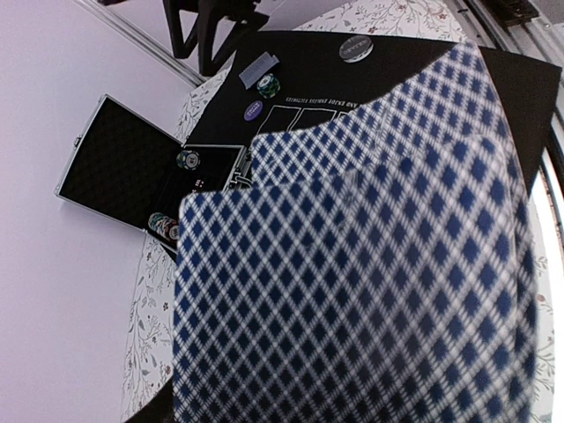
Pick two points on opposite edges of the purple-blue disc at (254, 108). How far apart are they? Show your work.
True span ≈ 4.4 cm
Edge pixels: (245, 119), (261, 102)
Apparent span = √((261 − 245)² + (119 − 102)²) = 23 px
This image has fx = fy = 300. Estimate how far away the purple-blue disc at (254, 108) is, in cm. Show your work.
Depth = focal length × true span ÷ apparent span = 300 × 4.4 ÷ 23 = 57.4 cm
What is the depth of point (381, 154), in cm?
6.4
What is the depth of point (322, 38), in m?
0.51
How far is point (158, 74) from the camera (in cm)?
74.4
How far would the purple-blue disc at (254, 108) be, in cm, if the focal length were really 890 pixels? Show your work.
Depth = focal length × true span ÷ apparent span = 890 × 4.4 ÷ 23 = 170.3 cm
